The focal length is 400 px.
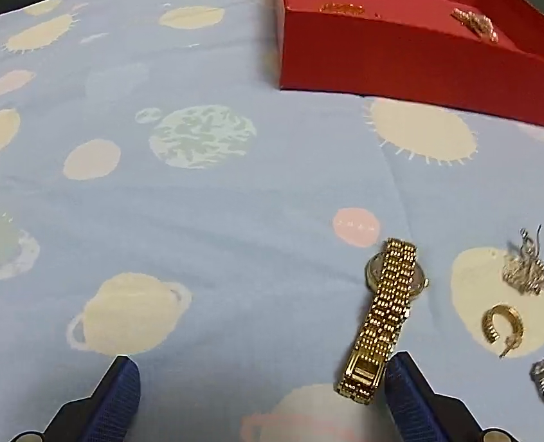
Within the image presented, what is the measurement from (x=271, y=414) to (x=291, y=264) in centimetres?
5.5

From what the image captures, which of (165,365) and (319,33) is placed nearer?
(165,365)

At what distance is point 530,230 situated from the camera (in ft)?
0.534

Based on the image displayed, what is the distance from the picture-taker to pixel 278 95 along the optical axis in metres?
0.212

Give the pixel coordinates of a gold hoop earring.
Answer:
(503,327)

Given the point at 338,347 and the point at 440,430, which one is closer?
the point at 440,430

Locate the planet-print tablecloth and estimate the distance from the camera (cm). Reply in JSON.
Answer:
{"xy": [133, 188], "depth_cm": 16.6}

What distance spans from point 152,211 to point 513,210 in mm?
167

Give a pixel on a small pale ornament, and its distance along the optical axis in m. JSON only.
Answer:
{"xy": [474, 21], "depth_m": 0.308}

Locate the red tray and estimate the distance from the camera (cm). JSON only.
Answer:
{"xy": [422, 66], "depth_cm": 19.7}

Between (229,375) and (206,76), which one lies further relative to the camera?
(206,76)

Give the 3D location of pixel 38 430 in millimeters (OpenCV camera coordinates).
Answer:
(-76, 66, 99)

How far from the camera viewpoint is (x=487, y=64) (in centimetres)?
19.1

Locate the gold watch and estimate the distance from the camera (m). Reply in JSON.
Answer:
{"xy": [384, 320], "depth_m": 0.127}

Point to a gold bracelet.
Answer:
[342, 9]

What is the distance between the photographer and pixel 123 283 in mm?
136

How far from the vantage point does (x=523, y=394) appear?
114 millimetres

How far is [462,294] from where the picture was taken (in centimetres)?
14.0

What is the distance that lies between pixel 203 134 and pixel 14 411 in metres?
0.146

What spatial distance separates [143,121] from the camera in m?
0.195

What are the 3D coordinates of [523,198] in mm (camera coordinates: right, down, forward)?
(129, -15, 176)

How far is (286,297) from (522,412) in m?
0.098

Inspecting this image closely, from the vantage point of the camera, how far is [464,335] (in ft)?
0.423
